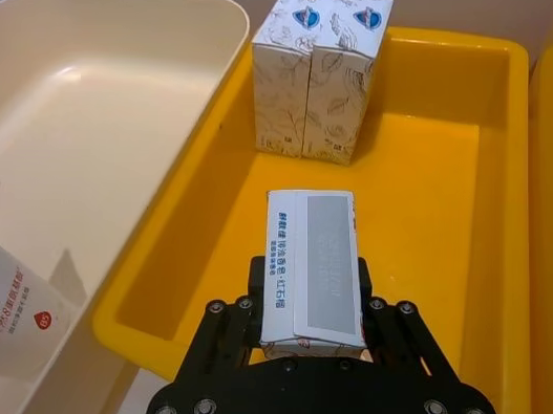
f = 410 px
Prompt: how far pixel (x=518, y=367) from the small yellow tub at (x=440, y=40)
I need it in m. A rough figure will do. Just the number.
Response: 0.20

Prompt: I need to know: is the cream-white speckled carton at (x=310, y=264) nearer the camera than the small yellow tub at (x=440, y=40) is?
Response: Yep.

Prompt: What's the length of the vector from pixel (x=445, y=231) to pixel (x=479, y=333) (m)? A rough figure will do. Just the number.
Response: 0.08

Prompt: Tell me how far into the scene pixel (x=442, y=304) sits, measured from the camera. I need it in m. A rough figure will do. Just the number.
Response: 0.24

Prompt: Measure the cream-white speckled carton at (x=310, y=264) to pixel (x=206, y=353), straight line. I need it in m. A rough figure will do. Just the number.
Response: 0.05

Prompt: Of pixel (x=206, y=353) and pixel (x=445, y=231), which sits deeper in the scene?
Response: pixel (x=445, y=231)

